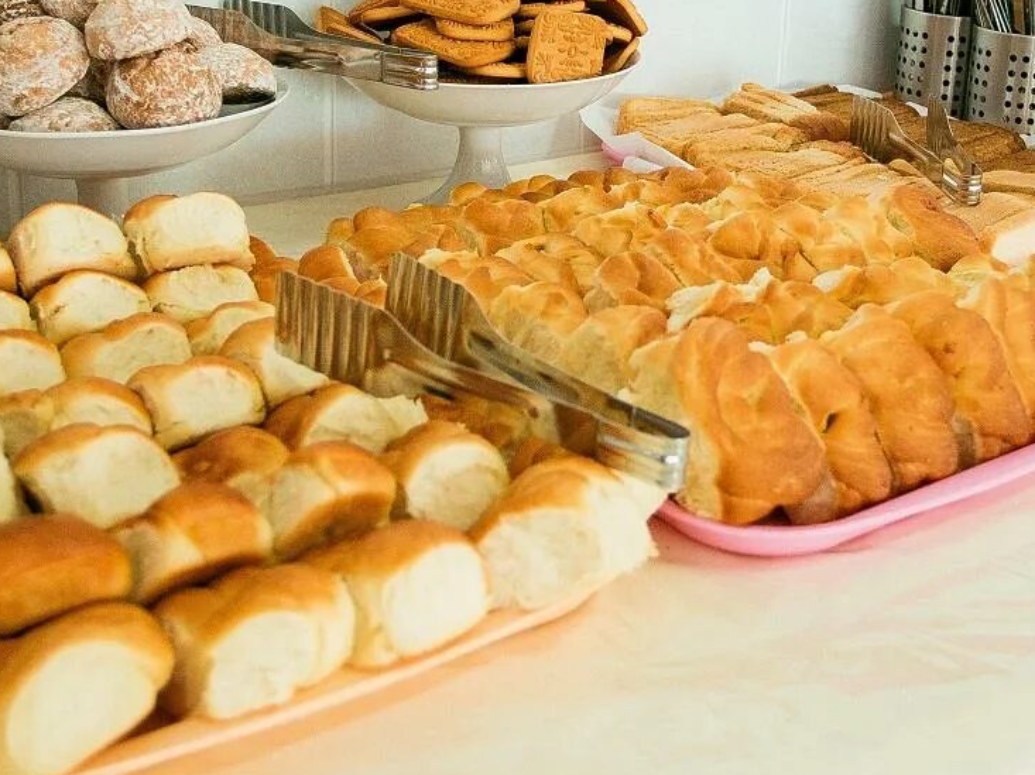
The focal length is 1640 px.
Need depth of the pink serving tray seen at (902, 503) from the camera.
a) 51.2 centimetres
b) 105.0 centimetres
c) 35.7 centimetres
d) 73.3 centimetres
d)
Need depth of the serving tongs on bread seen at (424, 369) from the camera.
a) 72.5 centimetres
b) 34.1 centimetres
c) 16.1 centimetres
a)
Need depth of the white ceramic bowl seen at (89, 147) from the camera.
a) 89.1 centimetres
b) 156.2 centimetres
a)
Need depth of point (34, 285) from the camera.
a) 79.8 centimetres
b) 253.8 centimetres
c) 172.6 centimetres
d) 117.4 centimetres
a)
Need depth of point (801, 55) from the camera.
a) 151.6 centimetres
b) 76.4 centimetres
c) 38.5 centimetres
a)
